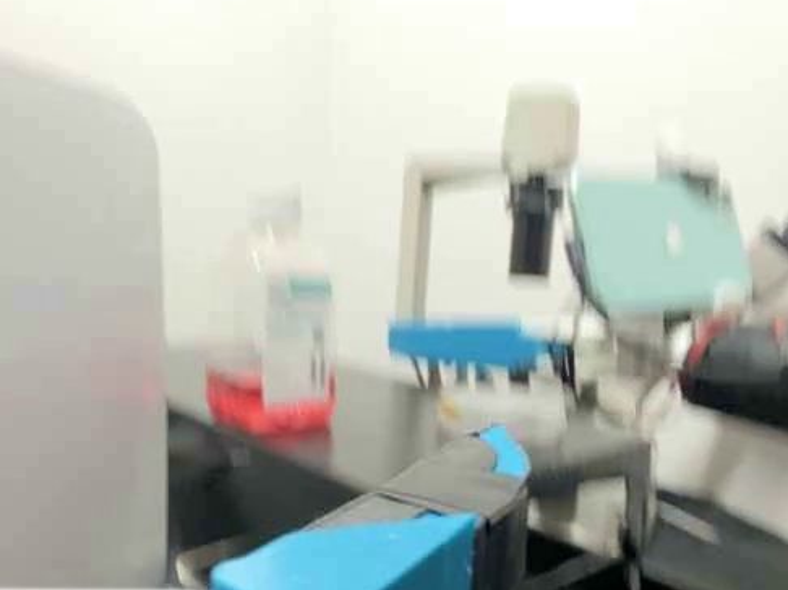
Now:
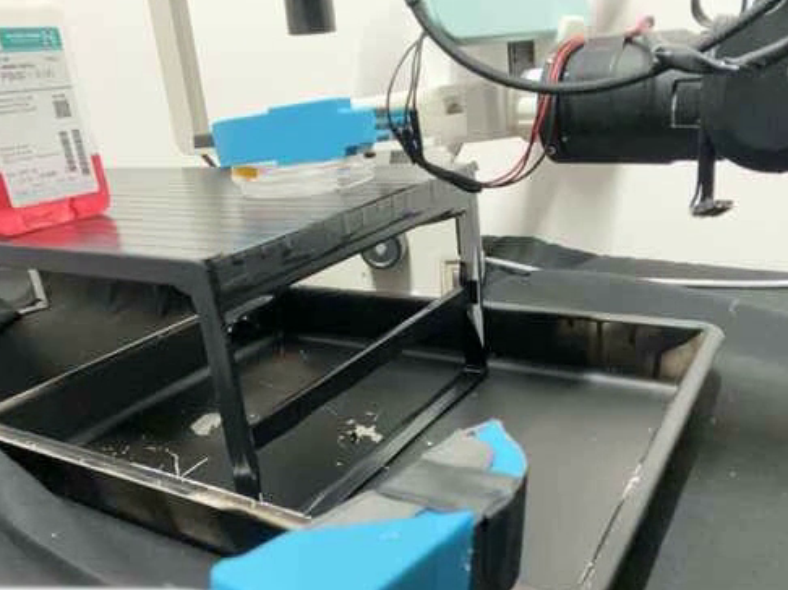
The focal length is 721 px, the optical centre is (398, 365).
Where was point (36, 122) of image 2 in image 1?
[297, 346]
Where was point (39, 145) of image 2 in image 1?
[294, 364]
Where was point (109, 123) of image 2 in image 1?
[342, 316]
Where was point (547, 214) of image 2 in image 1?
[730, 482]
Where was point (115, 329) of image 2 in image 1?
[301, 499]
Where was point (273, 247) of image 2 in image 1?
hidden
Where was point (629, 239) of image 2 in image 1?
out of view
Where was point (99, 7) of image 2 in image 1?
[360, 228]
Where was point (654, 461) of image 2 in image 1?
out of view
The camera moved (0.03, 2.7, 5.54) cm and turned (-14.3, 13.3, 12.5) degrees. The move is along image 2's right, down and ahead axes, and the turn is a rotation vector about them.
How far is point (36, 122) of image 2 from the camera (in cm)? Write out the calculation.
Same point in image 1: (297, 346)
Lens distortion: small
Corrected for the turn = (297, 346) rotated by (14.3, -13.3, -12.5) degrees = (88, 199)
Shift in y = 199 - 122 = 77 px
Pixels from centre = 199 - 365 = -166 px
Depth = (focal length * move down - pixels from centre * move ahead) / shift = (721 * 2.7 - (-166) * 5.54) / 77 = (1946.7 - (-919.64)) / 77 = 2866.34 / 77 = 37.2 cm
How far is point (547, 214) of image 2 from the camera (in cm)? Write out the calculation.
Same point in image 1: (730, 482)
Lens distortion: small
Corrected for the turn = (730, 482) rotated by (14.3, -13.3, -12.5) degrees = (542, 248)
Shift in y = 248 - 214 = 34 px
Pixels from centre = 248 - 365 = -117 px
Depth = (focal length * move down - pixels from centre * move ahead) / shift = (721 * 2.7 - (-117) * 5.54) / 34 = (1946.7 - (-648.18)) / 34 = 2594.88 / 34 = 76.3 cm
